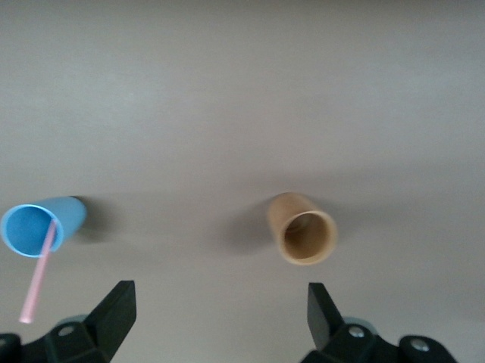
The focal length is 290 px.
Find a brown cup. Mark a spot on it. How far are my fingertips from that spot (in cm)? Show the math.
Where the fingertips would meet: at (225, 289), depth ~ 16.4 cm
Brown cup: at (304, 230), depth ~ 51.4 cm
Forward = object depth - fingertip depth = 51.4 - 16.4 = 35.0 cm
Right of the fingertips ~ 11.6 cm
Down from the fingertips ~ 2.4 cm
Total distance = sqrt(forward**2 + right**2 + down**2) = sqrt(35.0**2 + 11.6**2 + 2.4**2) = 37.0 cm
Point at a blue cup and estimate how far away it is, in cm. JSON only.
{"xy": [26, 222], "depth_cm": 44.7}
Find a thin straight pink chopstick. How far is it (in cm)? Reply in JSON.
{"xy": [31, 302], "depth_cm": 35.8}
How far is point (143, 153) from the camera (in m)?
0.498
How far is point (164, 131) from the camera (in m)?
0.494
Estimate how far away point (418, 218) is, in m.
0.551
